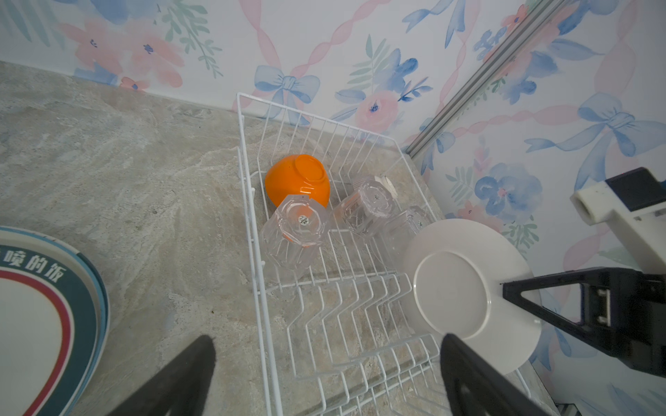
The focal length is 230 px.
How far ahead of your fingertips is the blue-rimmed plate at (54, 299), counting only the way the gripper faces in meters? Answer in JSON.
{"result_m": 0.089}

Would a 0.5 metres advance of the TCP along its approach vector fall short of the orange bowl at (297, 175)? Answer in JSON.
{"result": false}

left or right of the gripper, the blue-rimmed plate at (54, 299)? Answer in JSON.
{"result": "left"}

